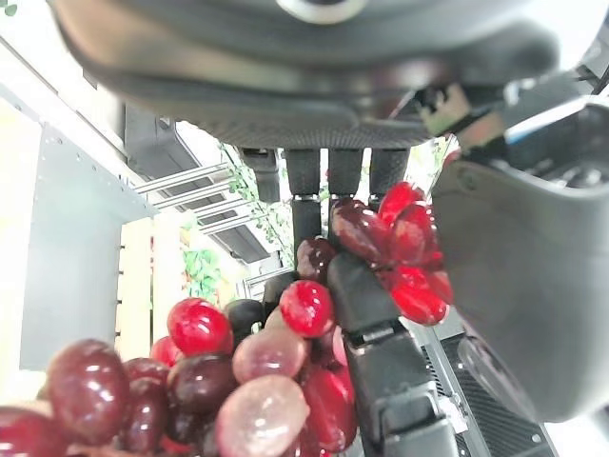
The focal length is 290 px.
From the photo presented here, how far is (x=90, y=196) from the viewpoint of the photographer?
60.9 cm

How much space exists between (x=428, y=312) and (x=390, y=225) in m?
0.036

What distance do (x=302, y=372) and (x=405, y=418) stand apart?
0.035 m

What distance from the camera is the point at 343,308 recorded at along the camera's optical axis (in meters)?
0.100

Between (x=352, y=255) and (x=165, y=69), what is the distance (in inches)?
3.19

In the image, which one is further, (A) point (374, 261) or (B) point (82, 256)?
(B) point (82, 256)

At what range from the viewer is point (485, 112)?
55mm

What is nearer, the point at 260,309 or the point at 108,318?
the point at 260,309

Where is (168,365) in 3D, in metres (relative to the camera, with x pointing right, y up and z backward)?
(-0.061, -0.051, -0.116)

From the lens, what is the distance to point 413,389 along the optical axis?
0.084m

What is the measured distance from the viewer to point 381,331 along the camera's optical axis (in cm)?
9.8

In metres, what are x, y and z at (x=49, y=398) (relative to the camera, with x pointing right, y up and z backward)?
(-0.076, -0.045, -0.080)

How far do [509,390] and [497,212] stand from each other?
0.187ft

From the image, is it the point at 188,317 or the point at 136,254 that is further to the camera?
the point at 136,254

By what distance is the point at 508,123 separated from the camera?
5.4 centimetres

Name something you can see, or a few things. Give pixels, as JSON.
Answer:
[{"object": "berries", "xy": [286, 362]}]

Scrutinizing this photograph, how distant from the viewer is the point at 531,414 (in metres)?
0.081

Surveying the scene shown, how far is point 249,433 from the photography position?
0.078 m
